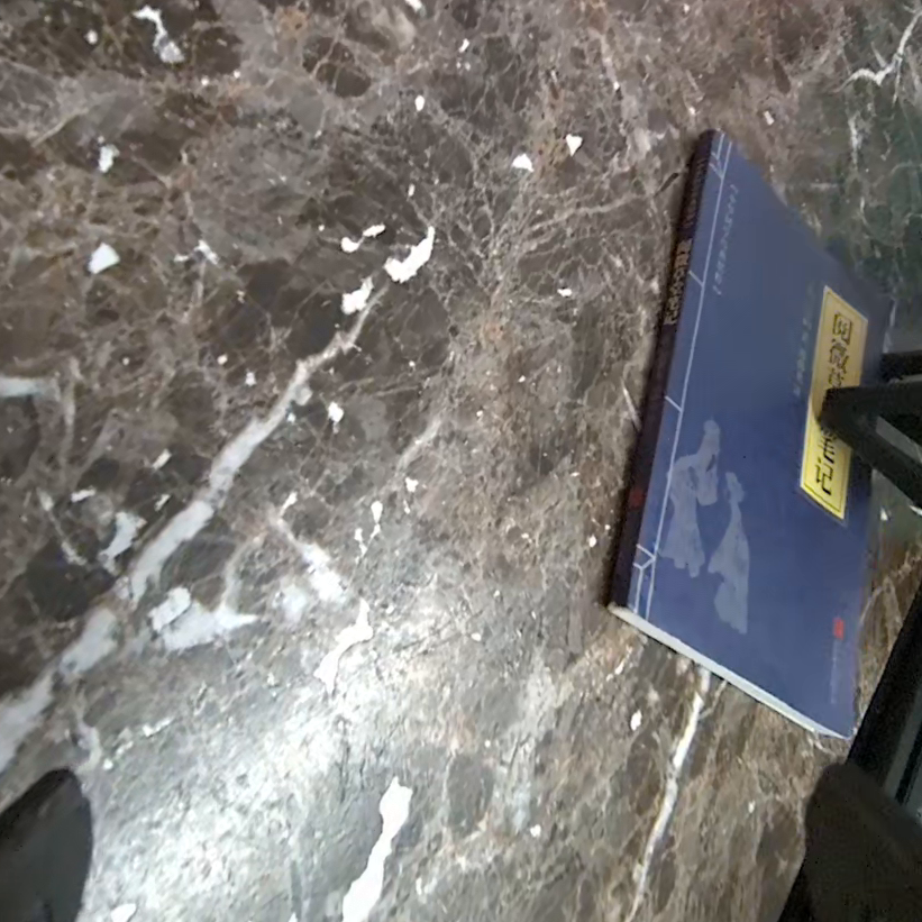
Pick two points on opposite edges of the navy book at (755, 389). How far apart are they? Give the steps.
Physical span ≈ 18.5 cm
Opposite edges: (731, 680), (772, 189)
Span in pixels = √((772 − 731)² + (680 − 189)²) = 493 px
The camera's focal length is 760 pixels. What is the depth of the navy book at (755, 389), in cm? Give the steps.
Depth = focal length × physical span / span in pixels = 760 × 18.5 / 493 = 28.5 cm
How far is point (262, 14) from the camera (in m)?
0.186
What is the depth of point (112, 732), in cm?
14.1
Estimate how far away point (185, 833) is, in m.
0.147
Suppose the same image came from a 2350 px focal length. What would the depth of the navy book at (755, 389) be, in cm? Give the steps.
Depth = focal length × physical span / span in pixels = 2350 × 18.5 / 493 = 88.2 cm
